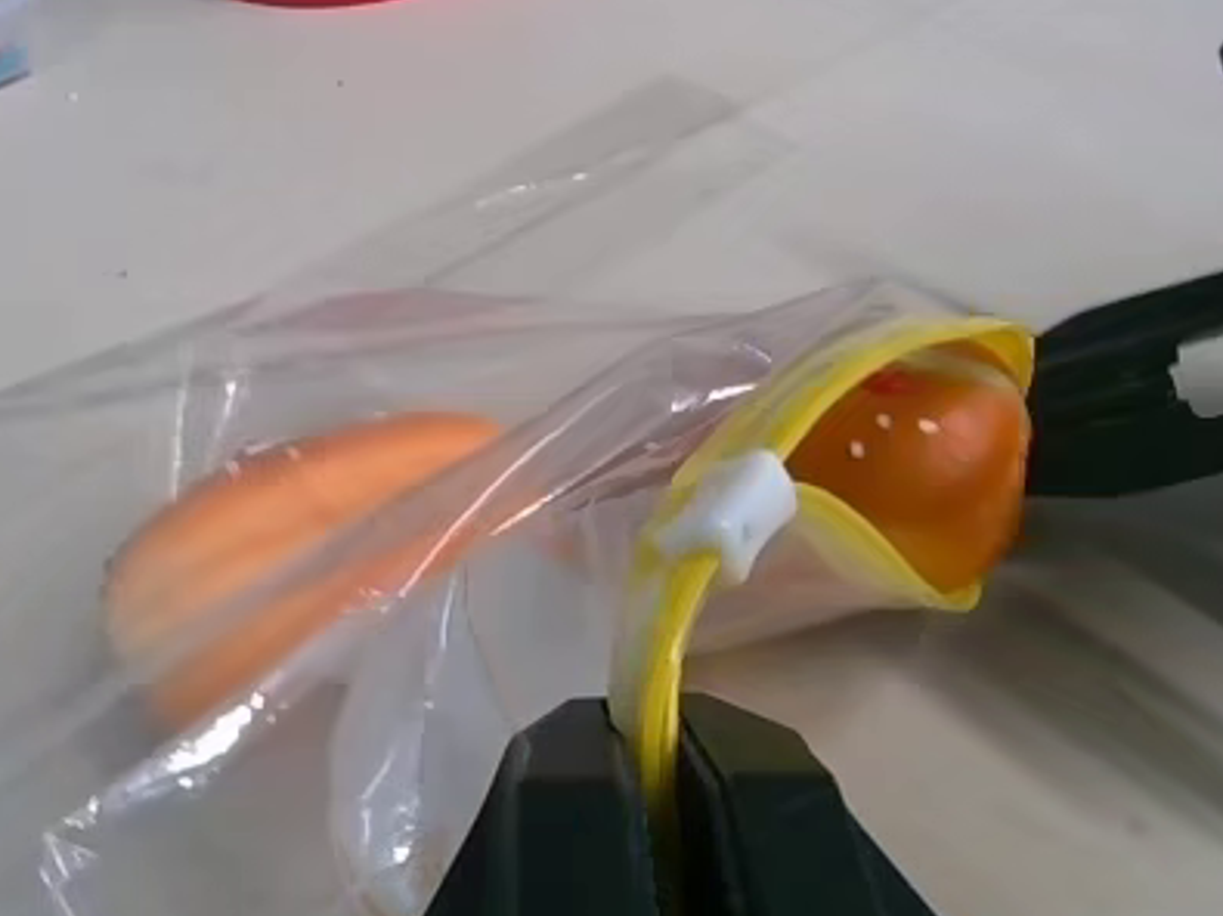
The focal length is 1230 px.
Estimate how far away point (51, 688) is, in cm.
21.1
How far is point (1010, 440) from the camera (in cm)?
17.3
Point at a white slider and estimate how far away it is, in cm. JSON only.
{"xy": [741, 509], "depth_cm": 9.3}
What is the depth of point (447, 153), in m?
0.33
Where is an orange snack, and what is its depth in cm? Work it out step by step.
Position in the image: (280, 502)
Edges: (119, 651), (484, 422)
Apparent size = √((484 - 119)² + (651 - 422)²) = 431 px
Real size ≈ 7.2 cm
Depth = focal length · real size / apparent size = 1230 · 7.2 / 431 = 20.5 cm
